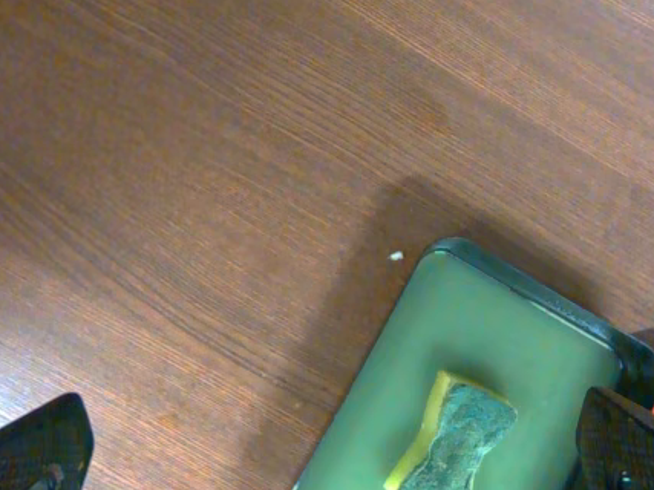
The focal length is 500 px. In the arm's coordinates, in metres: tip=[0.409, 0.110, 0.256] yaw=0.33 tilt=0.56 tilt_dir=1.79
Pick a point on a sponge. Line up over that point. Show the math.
Sponge: pixel (467, 420)
Going straight down, the gripper lands at: (310, 327)
Gap right in the image: about 0.108 m
Gap up in the image: about -0.060 m
Image right, in the arm's axes = (cos(yaw), sin(yaw)) = (cos(0.33), sin(0.33)) = (0.946, 0.324)
Image up, in the arm's axes = (-sin(yaw), cos(yaw)) = (-0.324, 0.946)
Move = gap right * image right + gap up * image up = 0.108 * (0.946, 0.324) + (-0.060) * (-0.324, 0.946) = (0.122, -0.022) m
New position = tip + move = (0.409, 0.110) + (0.122, -0.022) = (0.531, 0.088) m
Distance to move = sqrt(0.122^2 + (-0.022)^2) = 0.124 m
Lined up before the move (within 0.02 m)? 0.124 >= 0.02, so no
